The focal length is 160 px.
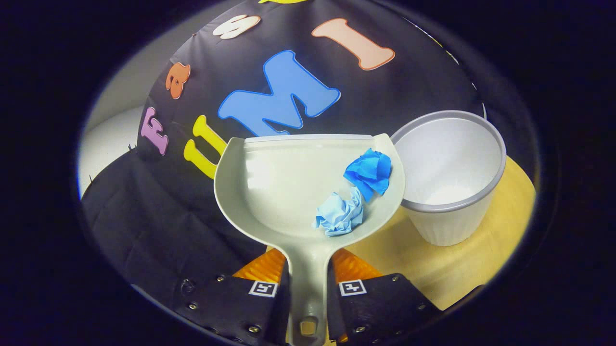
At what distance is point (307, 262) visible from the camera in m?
0.108

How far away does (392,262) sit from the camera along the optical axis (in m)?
0.285

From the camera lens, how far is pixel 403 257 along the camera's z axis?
27.5 centimetres

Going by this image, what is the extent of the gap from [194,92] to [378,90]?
0.714 meters

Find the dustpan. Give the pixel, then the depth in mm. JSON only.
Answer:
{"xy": [288, 187], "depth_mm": 171}

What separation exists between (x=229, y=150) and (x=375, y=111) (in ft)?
1.746

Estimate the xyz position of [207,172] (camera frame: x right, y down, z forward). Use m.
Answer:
(-0.476, -0.021, 0.607)

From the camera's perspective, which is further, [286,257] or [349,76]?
[349,76]

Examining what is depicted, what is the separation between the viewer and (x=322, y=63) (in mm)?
379

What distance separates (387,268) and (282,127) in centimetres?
59.4

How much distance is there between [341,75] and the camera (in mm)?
407

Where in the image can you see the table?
[481, 264]

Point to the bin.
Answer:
(450, 192)

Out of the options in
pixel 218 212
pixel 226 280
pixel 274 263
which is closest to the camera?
pixel 226 280

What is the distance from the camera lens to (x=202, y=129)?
0.489 metres

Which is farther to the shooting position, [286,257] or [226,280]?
[286,257]

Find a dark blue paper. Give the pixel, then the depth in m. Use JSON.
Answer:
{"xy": [369, 172], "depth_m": 0.150}

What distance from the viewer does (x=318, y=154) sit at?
18.2 cm

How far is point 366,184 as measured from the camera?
0.517 feet

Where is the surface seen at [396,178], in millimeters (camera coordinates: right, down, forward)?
(90, 1, 140)

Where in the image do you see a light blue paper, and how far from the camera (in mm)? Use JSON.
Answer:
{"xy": [340, 214], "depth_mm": 146}

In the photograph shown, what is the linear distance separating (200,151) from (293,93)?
0.474 m
